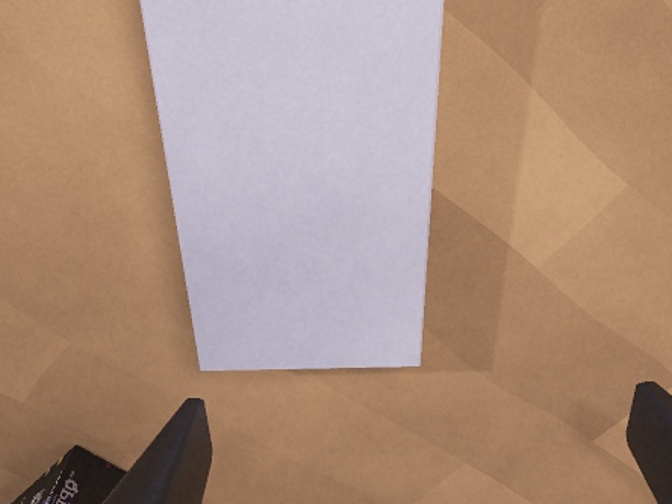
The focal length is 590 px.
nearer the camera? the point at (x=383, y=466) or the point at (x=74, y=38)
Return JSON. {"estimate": "point at (x=74, y=38)"}
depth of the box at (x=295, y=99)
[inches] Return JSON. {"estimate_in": 5.6}
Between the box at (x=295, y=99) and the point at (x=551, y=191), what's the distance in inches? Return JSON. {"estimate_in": 3.4}
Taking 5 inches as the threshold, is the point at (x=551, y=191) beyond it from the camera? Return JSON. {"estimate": true}
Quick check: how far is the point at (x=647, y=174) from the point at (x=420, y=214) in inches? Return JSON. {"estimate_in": 3.0}
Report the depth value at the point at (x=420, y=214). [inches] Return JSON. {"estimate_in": 6.2}
